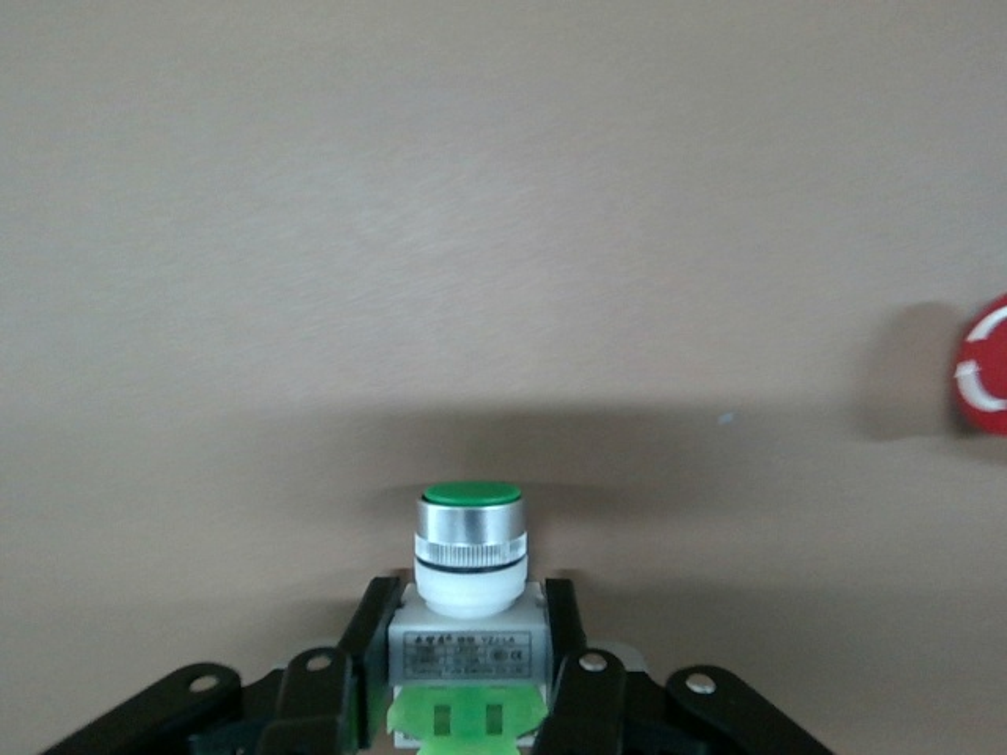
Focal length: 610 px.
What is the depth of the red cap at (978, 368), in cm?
17.1
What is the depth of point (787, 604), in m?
0.169
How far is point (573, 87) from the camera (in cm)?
16.0
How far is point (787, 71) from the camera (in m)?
0.161
